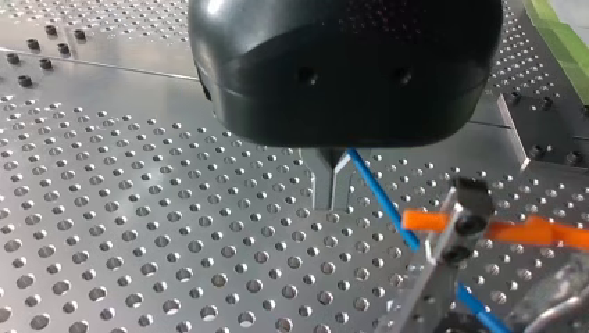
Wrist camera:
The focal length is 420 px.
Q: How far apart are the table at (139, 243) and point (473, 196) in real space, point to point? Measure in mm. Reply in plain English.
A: Looks like 227 mm.
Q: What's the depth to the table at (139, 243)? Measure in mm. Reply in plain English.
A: Estimated at 251 mm.
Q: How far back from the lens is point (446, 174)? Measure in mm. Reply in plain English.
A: It's about 322 mm away.
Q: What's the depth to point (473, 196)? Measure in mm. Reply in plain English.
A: I'd say 62 mm.
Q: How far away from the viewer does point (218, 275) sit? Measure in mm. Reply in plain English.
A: 241 mm from the camera.
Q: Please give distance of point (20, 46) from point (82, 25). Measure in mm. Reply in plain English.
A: It comes to 66 mm.
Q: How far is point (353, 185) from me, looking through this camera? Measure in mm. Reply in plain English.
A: It's about 302 mm away.
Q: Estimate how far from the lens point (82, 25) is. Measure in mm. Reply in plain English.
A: The depth is 438 mm.
